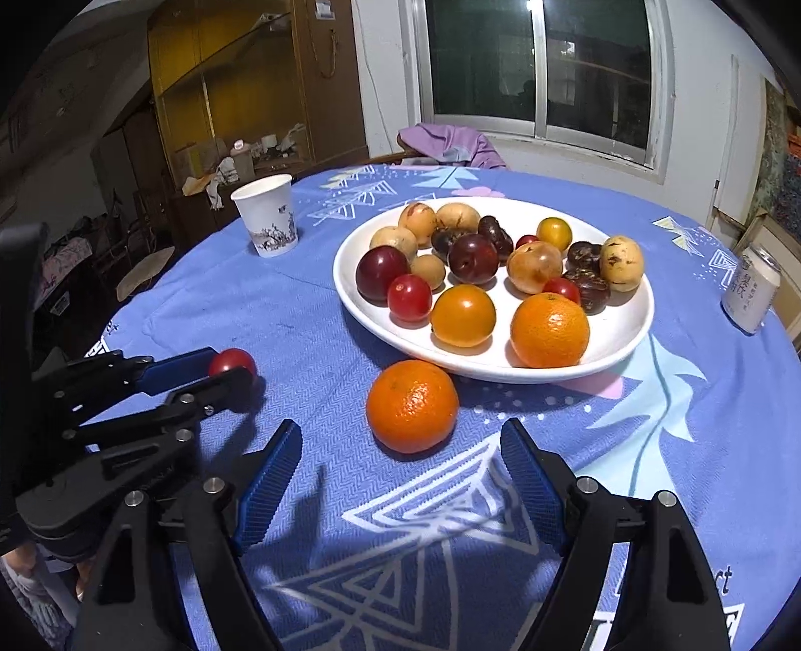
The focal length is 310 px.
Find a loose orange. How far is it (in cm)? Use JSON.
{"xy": [412, 406], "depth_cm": 13.1}
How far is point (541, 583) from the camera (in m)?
0.10
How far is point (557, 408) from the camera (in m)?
0.16
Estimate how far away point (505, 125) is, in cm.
108.8
